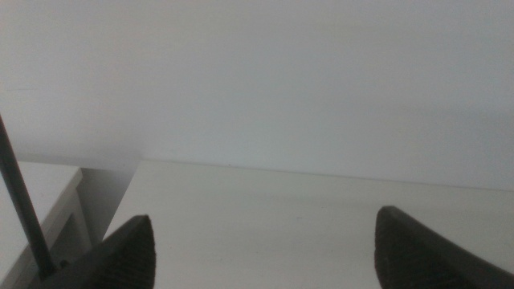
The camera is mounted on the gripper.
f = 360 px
Report the distance the dark pole lies ahead of the fingertips along the gripper's heading. In cm, please. Use a full sentence.

Moving straight along its axis, the tool tip reaches the level of the dark pole after 28.7cm.

is the gripper right of the dark pole
(yes/no)

Yes.

